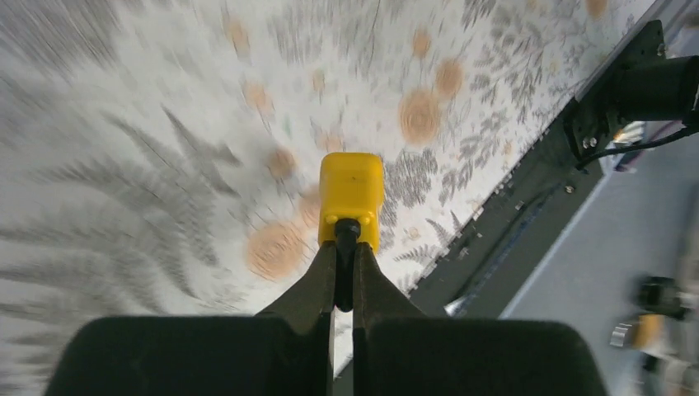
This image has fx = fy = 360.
From the viewpoint of this photo, point [506, 247] is 354 millimeters away.
The distance between the lens and point [95, 141] is 175 millimeters.
Seen from the camera, point [133, 251] lies at a depth of 192 millimeters.
Point [269, 257] sits 232 millimeters from the camera.
From the viewpoint of this photo, point [288, 143] is 225 millimeters away.
